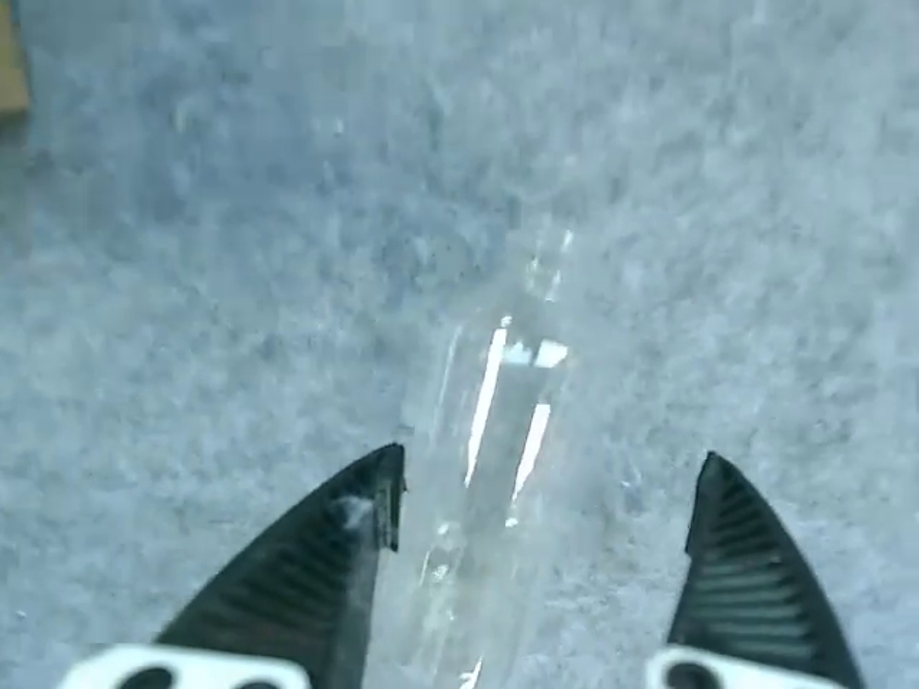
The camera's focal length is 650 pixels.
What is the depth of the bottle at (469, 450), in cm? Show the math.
Physical size ≈ 4.3 cm
Edges: (407, 446), (564, 458)
Size in the image = sqrt((564 - 407)^2 + (458 - 446)^2) = 157 px
Depth = focal length * physical size / size in the image = 650 * 4.3 / 157 = 17.8 cm
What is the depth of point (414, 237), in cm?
15.9
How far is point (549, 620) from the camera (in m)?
0.198
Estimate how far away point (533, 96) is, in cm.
15.0
